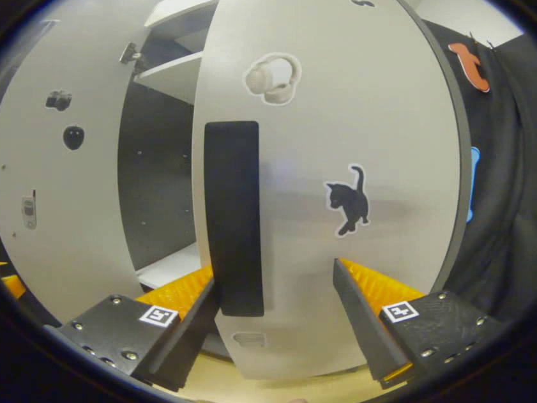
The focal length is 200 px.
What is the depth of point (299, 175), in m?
0.146
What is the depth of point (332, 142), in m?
0.144
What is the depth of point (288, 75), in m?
0.140
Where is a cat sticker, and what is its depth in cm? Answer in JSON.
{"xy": [350, 200], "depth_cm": 14.6}
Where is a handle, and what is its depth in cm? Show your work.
Position in the image: (232, 212)
Endpoints: (206, 220), (259, 218)
Apparent span = √((259 − 206)² + (220 − 218)²) = 53 px
Real span ≈ 3.1 cm
Depth = focal length × real span ÷ apparent span = 200 × 3.1 ÷ 53 = 11.7 cm
